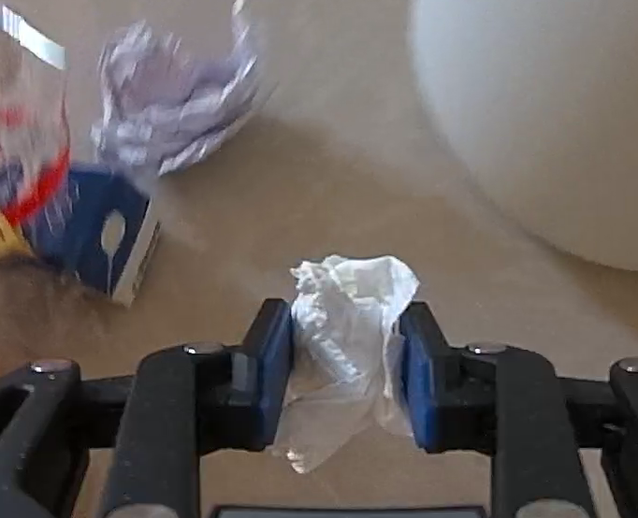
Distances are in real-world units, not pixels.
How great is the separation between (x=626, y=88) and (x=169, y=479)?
0.146 m

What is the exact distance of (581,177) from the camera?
212mm

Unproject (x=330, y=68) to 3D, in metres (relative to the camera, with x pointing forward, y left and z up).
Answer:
(0.298, -0.005, 0.084)

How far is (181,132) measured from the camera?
0.258 metres

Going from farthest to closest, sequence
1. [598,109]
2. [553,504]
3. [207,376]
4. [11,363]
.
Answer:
[11,363] > [598,109] > [207,376] > [553,504]

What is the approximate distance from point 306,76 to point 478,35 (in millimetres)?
109

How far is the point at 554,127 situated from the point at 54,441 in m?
0.170

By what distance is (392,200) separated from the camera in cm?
28.1

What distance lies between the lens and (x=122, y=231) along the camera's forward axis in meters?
0.241

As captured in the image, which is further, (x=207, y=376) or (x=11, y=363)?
(x=11, y=363)

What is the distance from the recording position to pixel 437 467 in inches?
9.82

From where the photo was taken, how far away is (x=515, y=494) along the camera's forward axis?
69 millimetres

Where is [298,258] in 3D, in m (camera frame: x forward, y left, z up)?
(0.271, 0.008, 0.000)

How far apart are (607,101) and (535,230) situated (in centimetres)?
10.2

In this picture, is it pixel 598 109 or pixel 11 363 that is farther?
pixel 11 363

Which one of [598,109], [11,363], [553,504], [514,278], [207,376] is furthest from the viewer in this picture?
[514,278]

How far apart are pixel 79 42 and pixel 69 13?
19 millimetres

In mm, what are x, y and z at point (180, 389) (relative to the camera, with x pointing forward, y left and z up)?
(95, 19, -19)

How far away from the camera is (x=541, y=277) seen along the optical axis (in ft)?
0.897

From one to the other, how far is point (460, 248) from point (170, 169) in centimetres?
12.3

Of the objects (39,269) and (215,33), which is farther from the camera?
(215,33)

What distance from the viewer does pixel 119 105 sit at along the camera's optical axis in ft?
0.883

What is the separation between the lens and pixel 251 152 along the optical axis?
0.929 feet
